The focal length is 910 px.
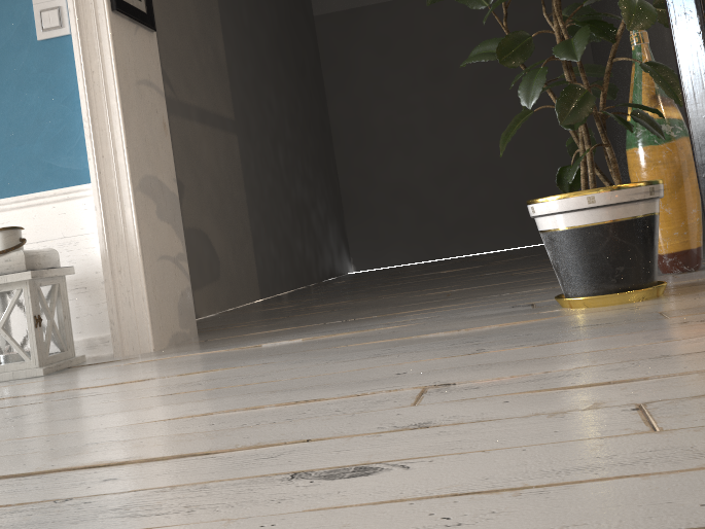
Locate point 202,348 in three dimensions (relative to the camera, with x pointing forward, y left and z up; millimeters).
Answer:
(2927, 476, -263)

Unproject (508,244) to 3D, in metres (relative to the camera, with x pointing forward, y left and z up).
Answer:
(8.81, -1.51, 0.20)

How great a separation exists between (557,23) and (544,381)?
1329 millimetres

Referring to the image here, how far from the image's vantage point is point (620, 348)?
5.25 feet

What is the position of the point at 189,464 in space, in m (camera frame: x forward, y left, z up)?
(1.20, 0.21, -0.25)

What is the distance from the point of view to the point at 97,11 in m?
3.07

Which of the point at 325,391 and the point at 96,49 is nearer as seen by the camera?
the point at 325,391

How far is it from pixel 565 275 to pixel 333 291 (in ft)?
10.5

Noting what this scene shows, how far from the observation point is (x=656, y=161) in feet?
9.41

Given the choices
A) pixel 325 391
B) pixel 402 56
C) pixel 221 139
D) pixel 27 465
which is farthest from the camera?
pixel 402 56

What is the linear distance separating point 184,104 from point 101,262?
2041 millimetres

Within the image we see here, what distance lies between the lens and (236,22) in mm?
6221

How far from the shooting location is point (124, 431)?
5.05 feet

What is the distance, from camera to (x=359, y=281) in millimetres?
6397

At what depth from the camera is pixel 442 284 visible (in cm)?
445

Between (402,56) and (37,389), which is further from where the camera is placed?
(402,56)

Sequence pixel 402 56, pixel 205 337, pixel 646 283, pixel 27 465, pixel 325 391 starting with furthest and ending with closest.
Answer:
pixel 402 56, pixel 205 337, pixel 646 283, pixel 325 391, pixel 27 465

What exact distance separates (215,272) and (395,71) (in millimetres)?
4449

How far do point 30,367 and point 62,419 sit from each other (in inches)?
44.0

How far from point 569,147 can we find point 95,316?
5.51ft

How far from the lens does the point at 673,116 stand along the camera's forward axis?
113 inches

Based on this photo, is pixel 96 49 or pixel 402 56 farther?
pixel 402 56

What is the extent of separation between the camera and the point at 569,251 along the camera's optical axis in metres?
2.34
